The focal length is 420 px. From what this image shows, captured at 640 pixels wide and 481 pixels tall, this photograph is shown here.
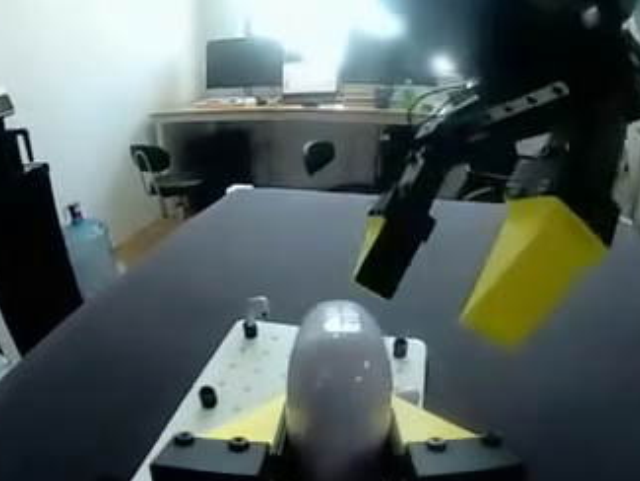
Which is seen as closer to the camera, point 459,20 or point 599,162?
point 599,162

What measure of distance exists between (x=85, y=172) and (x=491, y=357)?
2075mm

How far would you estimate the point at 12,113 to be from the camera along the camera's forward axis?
1.23m

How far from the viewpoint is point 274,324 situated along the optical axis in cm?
34.0

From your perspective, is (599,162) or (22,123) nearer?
(599,162)

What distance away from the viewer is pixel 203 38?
255.7cm

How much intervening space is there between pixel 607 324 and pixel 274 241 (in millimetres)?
384

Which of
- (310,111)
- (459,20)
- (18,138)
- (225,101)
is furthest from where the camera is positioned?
(225,101)

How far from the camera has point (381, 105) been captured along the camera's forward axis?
196.9 centimetres

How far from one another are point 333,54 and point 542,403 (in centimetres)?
254.2

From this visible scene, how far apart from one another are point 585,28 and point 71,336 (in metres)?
0.43

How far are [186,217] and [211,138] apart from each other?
514 millimetres

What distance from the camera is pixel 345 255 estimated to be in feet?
1.53

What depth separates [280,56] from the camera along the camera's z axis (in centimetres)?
227.3

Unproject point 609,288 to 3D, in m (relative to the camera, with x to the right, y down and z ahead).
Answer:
(0.312, 0.052, 0.367)

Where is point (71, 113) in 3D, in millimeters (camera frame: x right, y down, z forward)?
(-1203, -613, 1681)

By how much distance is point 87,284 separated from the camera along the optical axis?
5.205ft

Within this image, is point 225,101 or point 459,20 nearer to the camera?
point 459,20

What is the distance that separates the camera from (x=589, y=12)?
0.12 m

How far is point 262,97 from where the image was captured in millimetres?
2364

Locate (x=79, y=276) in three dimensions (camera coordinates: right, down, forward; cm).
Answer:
(-102.4, 15.2, 155.2)

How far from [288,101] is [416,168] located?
2.15 metres

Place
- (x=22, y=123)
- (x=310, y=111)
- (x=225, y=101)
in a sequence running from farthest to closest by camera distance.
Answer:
(x=225, y=101) > (x=310, y=111) > (x=22, y=123)
